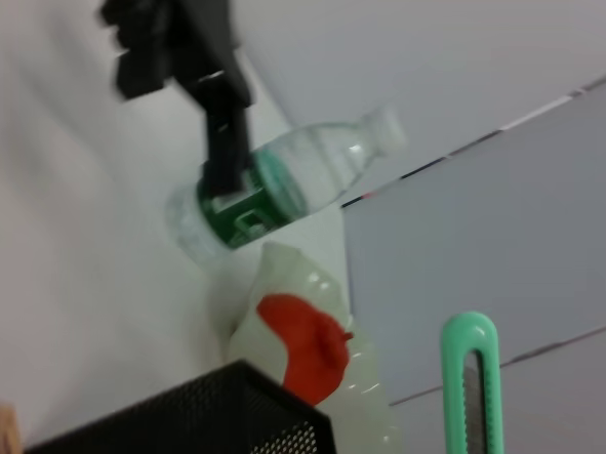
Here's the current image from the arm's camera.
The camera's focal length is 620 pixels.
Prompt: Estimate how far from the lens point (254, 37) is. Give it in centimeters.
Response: Approximately 86.1 centimeters.

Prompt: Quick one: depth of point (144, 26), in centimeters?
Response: Approximately 26.7 centimeters.

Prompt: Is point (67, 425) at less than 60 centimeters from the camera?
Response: Yes.

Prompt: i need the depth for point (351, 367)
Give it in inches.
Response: Approximately 21.6 inches.

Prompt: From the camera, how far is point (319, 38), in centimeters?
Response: Approximately 85.5 centimeters.

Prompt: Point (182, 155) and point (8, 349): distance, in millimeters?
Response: Approximately 277 millimeters.

